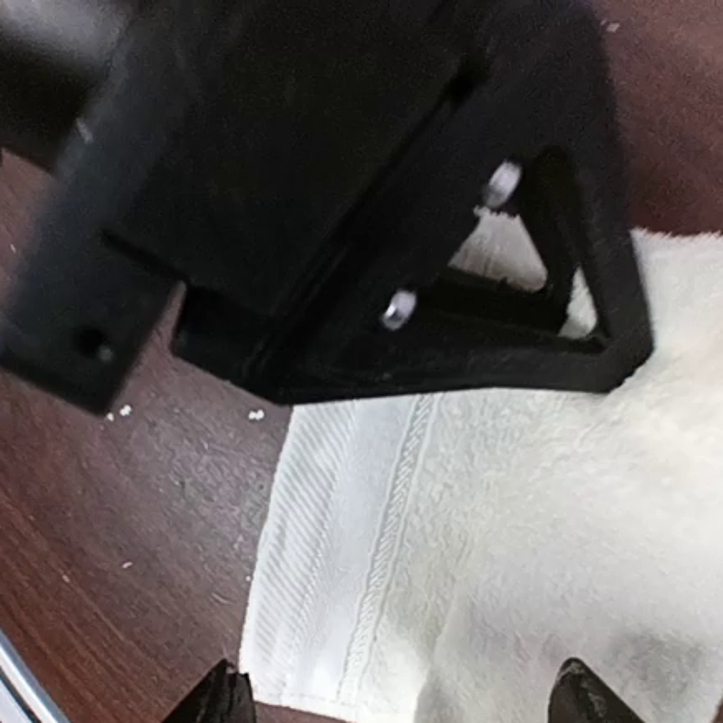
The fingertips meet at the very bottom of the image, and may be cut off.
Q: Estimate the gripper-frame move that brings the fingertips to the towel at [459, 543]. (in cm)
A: right 1.5 centimetres; up 0.1 centimetres; forward 4.4 centimetres
